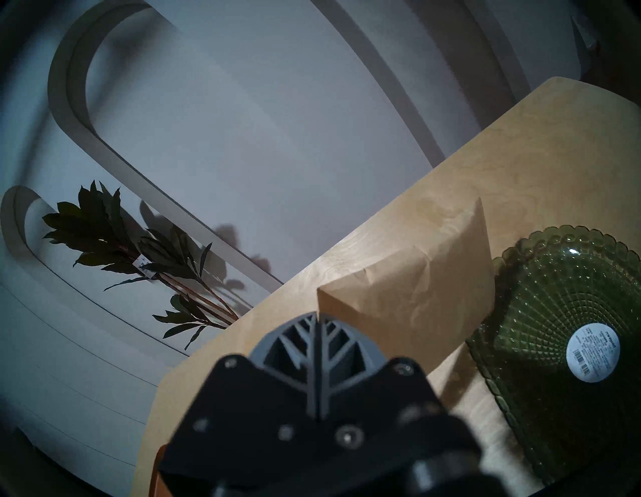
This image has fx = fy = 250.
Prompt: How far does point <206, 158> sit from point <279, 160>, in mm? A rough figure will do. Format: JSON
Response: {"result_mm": 420}

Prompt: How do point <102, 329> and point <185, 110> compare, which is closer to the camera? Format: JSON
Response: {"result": "point <185, 110>"}

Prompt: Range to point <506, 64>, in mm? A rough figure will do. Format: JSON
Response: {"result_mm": 1120}

